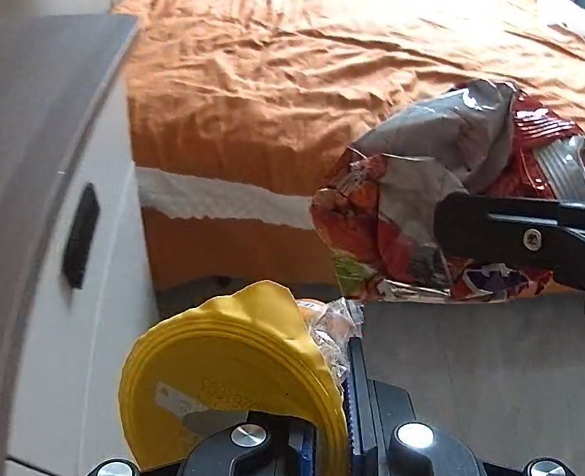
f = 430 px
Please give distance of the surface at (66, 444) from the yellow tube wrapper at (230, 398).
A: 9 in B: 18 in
A
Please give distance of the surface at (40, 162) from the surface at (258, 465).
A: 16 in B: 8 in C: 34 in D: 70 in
B
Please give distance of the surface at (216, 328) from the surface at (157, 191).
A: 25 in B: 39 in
A
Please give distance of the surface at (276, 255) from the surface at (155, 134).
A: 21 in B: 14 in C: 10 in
B
